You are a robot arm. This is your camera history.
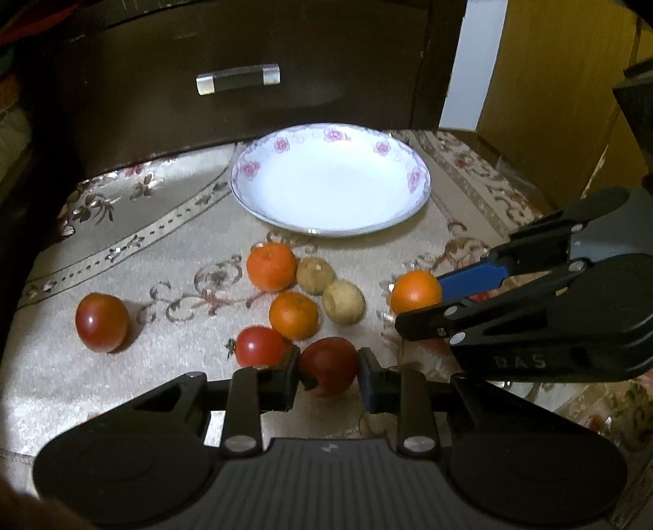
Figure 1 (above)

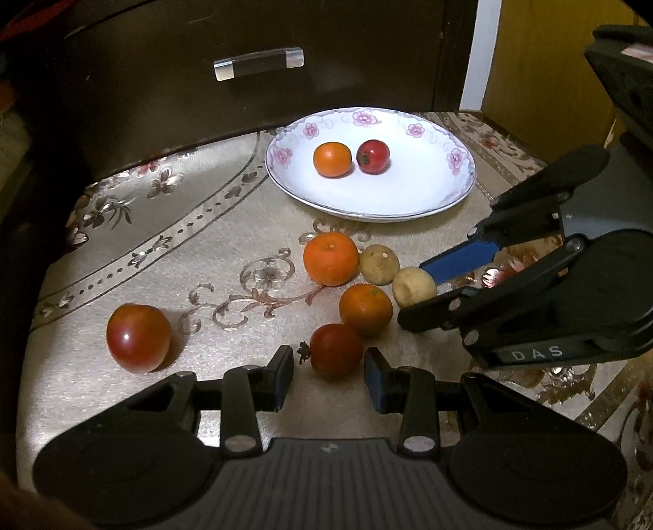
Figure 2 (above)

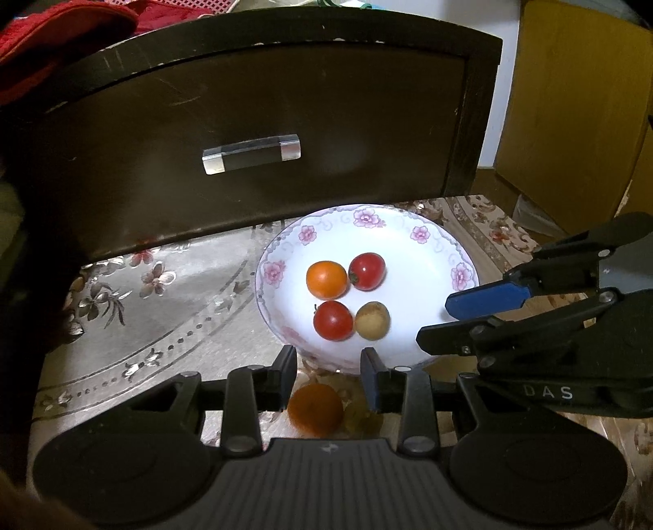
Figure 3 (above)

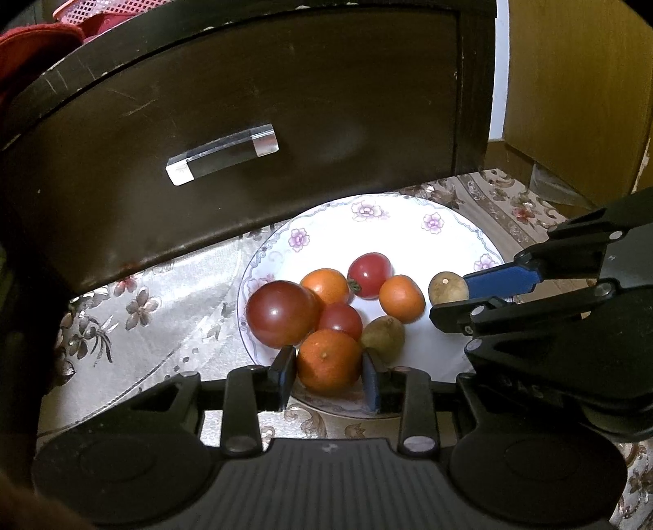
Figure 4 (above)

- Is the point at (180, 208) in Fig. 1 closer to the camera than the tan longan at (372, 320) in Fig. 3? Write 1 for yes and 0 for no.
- 0
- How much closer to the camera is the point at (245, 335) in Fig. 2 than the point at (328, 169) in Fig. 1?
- 4.8 inches
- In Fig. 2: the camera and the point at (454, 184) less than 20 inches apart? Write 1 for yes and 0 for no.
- 1
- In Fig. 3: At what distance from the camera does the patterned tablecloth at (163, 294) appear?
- 10.3 inches
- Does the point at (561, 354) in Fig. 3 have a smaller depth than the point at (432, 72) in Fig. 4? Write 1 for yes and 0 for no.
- 1
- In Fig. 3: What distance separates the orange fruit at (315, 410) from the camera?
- 6.7 inches
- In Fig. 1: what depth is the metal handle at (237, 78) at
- 10.1 inches
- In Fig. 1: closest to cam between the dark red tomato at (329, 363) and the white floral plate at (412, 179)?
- the dark red tomato
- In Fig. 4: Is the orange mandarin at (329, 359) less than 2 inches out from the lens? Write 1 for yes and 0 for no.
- 0
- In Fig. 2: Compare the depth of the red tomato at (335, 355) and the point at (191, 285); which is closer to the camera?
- the red tomato at (335, 355)
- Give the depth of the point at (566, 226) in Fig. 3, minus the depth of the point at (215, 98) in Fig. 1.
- 12.4 inches
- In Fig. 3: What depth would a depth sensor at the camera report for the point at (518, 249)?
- 11.7 inches
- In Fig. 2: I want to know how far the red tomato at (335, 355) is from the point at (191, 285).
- 4.6 inches
